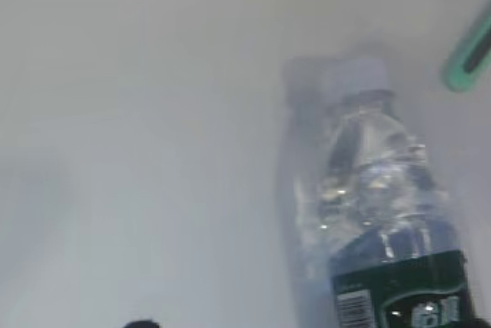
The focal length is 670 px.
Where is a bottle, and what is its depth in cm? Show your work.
Position in the image: (401, 294)
Endpoints: (331, 275), (460, 251)
Apparent size = √((460 − 331)² + (275 − 251)²) = 131 px
Physical size ≈ 5.6 cm
Depth = focal length × physical size ÷ apparent size = 670 × 5.6 ÷ 131 = 28.6 cm
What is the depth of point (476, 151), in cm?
34.8
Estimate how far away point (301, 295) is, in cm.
32.7
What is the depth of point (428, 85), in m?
0.351
